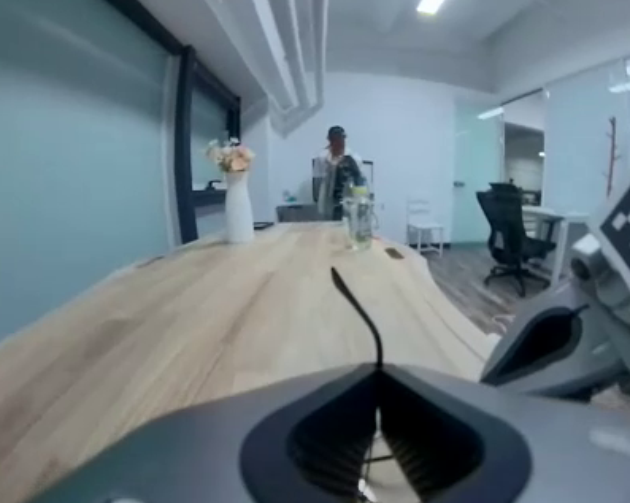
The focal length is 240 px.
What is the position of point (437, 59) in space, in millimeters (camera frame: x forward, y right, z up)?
(2640, 1636, 2878)

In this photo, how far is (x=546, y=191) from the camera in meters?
2.085

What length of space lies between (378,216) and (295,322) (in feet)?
10.127

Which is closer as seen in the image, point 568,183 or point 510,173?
point 568,183

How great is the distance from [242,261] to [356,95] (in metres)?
3.147

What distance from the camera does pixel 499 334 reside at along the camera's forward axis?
124.7cm

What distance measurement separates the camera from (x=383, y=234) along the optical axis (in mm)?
3261

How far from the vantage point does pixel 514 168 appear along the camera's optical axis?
2.873m

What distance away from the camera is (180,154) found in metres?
1.256

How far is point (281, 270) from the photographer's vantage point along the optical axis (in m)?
0.523

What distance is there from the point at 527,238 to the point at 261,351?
2.562m

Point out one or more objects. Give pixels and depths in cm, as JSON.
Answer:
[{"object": "chair", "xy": [511, 224], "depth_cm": 158.2}]

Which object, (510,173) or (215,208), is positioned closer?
(215,208)

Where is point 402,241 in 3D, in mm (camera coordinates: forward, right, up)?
(3281, 1246, 140)

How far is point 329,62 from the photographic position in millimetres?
2766

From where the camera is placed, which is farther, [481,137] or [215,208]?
[481,137]

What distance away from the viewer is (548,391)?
3.40 inches

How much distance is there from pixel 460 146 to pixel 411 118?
0.869 meters
